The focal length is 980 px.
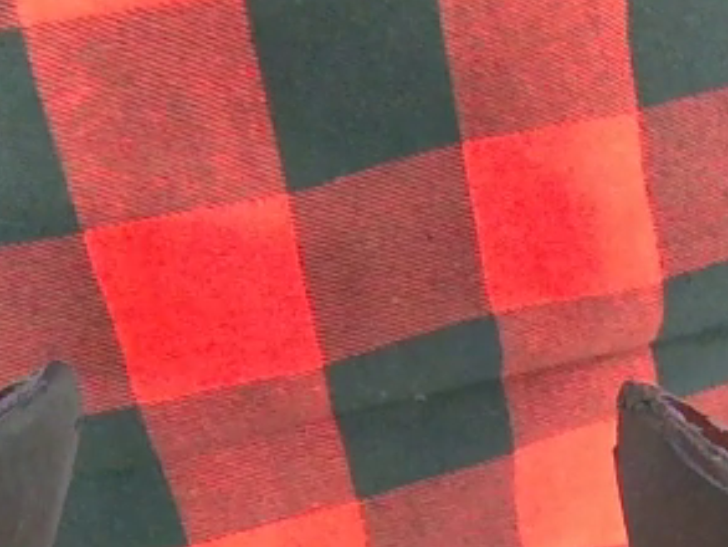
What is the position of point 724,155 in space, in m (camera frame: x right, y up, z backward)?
(0.084, 0.027, -0.224)

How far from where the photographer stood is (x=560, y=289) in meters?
0.22

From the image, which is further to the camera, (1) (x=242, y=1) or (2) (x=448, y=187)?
(2) (x=448, y=187)

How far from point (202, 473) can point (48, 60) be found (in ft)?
0.30

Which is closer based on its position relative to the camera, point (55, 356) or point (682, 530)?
point (682, 530)

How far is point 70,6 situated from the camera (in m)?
0.18

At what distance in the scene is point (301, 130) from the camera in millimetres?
196

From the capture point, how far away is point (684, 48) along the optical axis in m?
0.21

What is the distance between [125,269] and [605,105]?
0.11 m

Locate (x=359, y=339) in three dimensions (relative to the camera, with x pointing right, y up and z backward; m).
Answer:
(-0.001, -0.014, -0.214)

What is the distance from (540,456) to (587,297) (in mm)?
42

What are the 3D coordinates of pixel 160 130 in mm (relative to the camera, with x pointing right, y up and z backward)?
(-40, 28, -190)

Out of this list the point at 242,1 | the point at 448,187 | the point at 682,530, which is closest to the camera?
the point at 682,530

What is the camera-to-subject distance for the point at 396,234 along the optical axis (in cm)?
20.9

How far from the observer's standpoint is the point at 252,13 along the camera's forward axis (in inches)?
7.37

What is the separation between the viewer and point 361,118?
0.20 m

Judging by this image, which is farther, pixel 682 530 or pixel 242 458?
pixel 242 458

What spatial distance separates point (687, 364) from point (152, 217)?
13.5 centimetres

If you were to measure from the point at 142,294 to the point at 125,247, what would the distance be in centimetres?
1.0

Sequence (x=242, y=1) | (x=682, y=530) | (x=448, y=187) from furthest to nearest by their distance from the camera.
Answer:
(x=448, y=187), (x=242, y=1), (x=682, y=530)

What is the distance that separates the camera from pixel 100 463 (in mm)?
208

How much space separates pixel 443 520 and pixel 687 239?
89 millimetres

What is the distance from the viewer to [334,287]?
0.21 meters
